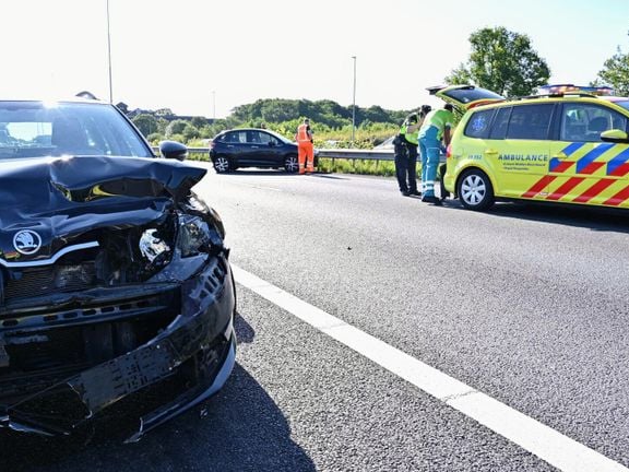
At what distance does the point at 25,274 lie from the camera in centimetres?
208

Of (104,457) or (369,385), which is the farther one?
(369,385)

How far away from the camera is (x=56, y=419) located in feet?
6.63

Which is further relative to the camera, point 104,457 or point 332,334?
point 332,334

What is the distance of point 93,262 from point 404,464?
4.63 feet

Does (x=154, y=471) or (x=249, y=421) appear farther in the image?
(x=249, y=421)

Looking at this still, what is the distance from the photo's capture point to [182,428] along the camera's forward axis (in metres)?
2.59

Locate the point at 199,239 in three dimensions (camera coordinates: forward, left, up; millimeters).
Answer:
(2662, 510, -17)

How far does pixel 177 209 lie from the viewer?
2.59 m

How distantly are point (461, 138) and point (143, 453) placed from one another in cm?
856

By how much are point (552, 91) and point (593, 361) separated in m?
6.92

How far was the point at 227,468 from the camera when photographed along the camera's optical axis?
230 cm

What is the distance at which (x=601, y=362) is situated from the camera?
347 centimetres

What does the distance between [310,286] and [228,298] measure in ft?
7.84

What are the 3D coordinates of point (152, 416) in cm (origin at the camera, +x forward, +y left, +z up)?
(220, 59, -66)

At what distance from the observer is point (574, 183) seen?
8.46m

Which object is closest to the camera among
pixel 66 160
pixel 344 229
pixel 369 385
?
pixel 66 160

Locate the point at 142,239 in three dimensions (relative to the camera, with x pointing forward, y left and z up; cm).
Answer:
(237, 68, -2)

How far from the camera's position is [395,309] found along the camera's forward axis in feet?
14.4

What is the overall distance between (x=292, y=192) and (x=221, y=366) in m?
10.1

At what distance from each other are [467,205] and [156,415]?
8.37 m

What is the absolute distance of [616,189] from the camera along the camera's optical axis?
26.5 feet

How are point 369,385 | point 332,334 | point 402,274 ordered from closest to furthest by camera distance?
point 369,385 → point 332,334 → point 402,274
